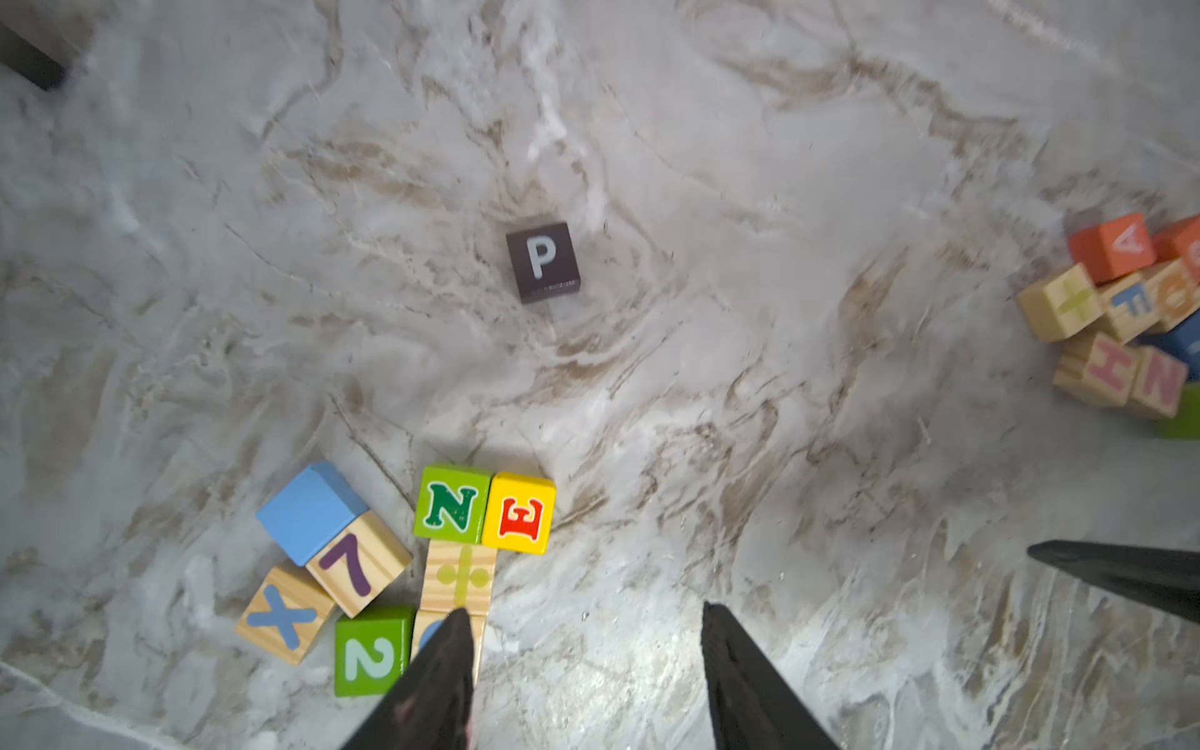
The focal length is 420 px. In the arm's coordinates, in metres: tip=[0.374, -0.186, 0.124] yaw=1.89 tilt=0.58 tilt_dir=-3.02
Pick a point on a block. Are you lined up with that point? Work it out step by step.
Block: pixel (519, 519)
Spot straight below the gripper: (564, 523)
Error right in the picture ≈ -0.021 m
Error up in the picture ≈ 0.006 m
Picture right, in the arm's axes = (cos(yaw), sin(yaw)) = (cos(1.89), sin(1.89)) = (-0.314, 0.949)
Picture up, in the arm's axes = (-sin(yaw), cos(yaw)) = (-0.949, -0.314)
Move = error right × picture right + error up × picture up = -0.021 × (-0.314, 0.949) + 0.006 × (-0.949, -0.314) = (0.001, -0.022) m
New position = tip + move = (0.374, -0.186) + (0.001, -0.022) = (0.375, -0.208) m
Length of the move = √(0.001² + (-0.022)²) = 0.022 m
Lined up (within 0.02 m)? 0.022 ≥ 0.02, so no
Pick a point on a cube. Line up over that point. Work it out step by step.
Cube: pixel (372, 652)
Spot straight below the gripper: (564, 523)
Error right in the picture ≈ -0.082 m
Error up in the picture ≈ -0.044 m
Picture right, in the arm's axes = (cos(yaw), sin(yaw)) = (cos(1.89), sin(1.89)) = (-0.314, 0.949)
Picture up, in the arm's axes = (-sin(yaw), cos(yaw)) = (-0.949, -0.314)
Move = error right × picture right + error up × picture up = -0.082 × (-0.314, 0.949) + (-0.044) × (-0.949, -0.314) = (0.068, -0.064) m
New position = tip + move = (0.374, -0.186) + (0.068, -0.064) = (0.442, -0.250) m
Length of the move = √(0.068² + (-0.064)²) = 0.093 m
Lined up to begin with (within 0.02 m)? 0.093 ≥ 0.02, so no
